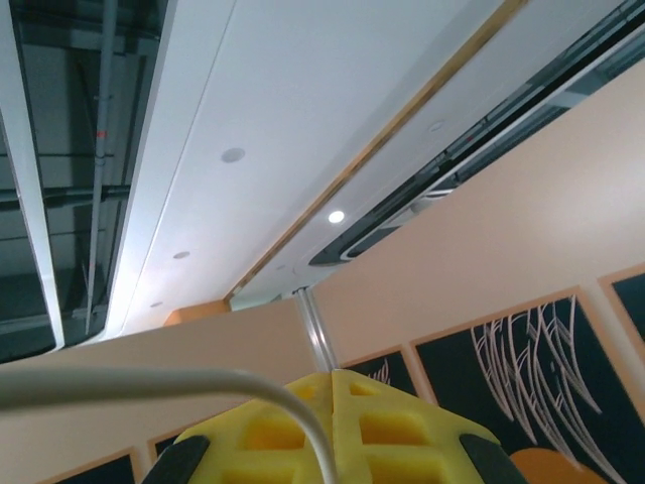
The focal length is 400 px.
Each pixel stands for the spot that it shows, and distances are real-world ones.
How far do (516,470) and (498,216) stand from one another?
573mm

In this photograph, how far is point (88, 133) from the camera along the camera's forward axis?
2.880m

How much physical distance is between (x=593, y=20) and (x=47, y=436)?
11.105 ft

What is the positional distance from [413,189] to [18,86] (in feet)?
9.920

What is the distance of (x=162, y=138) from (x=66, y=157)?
158.5 cm

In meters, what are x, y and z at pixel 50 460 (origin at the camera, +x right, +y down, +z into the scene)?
(-0.445, 0.351, 0.646)

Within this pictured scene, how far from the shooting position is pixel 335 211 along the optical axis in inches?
148.32

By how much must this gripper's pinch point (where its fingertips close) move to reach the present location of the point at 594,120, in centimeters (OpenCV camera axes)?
(31.7, -18.2, 36.9)

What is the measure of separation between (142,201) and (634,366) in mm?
2436

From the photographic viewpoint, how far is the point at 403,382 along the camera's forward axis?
775 millimetres

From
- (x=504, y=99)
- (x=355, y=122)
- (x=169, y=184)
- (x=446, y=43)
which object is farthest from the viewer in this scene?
(x=504, y=99)

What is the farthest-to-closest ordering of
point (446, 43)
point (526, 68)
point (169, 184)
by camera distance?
point (526, 68) → point (169, 184) → point (446, 43)

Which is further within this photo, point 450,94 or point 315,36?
point 450,94

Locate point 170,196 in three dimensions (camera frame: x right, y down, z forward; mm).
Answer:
(-928, -307, 2434)

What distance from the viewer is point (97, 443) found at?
68.5 centimetres

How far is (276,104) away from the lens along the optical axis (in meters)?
2.040

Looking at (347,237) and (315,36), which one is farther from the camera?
(347,237)

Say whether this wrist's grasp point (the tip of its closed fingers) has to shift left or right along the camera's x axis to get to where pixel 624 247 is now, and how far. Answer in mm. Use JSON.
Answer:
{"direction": "right", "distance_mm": 345}

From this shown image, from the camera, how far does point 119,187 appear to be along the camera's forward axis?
2.516 metres

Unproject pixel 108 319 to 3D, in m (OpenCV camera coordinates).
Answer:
(-2.125, 0.724, 3.927)

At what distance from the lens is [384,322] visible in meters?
0.800

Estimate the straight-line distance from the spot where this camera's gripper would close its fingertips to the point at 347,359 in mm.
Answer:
855

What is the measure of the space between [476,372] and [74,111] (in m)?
3.013

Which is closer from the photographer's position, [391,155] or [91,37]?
[91,37]

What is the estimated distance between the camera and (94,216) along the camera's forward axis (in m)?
2.661

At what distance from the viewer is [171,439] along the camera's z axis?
74.4 centimetres

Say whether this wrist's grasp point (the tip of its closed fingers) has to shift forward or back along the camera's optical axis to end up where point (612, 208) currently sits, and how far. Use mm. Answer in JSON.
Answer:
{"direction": "forward", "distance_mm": 365}
